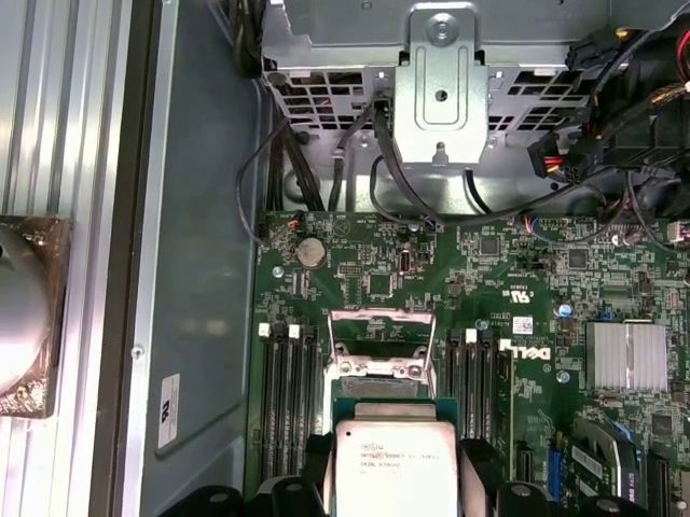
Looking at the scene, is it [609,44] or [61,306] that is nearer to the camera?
[609,44]

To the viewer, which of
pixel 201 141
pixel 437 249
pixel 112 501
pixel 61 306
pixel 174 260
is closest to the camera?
pixel 112 501

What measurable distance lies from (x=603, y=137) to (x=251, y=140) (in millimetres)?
209

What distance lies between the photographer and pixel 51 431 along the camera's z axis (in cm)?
33.3

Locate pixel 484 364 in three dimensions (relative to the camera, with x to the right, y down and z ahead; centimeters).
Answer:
(9.2, 6.6, 28.0)

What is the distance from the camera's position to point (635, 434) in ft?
0.89

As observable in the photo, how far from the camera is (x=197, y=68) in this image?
19.3 cm

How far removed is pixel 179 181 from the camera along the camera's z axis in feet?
0.58

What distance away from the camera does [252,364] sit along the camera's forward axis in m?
0.30

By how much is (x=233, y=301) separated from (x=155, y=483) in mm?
113

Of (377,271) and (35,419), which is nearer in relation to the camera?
(377,271)

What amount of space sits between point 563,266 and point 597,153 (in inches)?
3.89

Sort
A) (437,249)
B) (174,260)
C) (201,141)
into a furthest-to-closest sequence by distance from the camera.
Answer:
1. (437,249)
2. (201,141)
3. (174,260)

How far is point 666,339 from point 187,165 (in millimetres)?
306

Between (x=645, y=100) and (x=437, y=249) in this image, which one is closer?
(x=645, y=100)

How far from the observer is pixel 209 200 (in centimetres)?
22.1

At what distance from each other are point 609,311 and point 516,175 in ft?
0.37

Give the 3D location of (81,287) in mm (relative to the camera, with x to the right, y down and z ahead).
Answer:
(-212, 18, 340)

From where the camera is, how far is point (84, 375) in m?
0.33

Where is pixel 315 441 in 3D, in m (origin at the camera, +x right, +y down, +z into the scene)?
(-0.010, 0.058, 0.139)

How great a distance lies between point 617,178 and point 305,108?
214 millimetres

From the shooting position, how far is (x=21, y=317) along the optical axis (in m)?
0.31

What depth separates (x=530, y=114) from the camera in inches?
10.83
